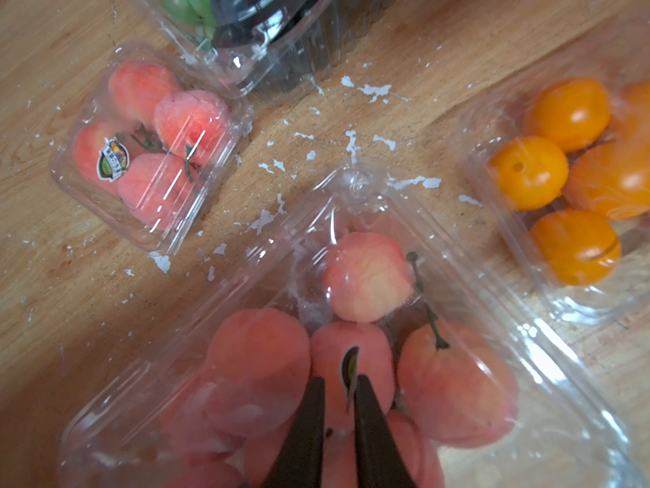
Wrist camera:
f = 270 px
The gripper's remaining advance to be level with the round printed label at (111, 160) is 3.9 inches.
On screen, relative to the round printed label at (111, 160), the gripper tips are lower.
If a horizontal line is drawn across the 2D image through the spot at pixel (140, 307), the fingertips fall below it.
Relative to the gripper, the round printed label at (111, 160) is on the left.
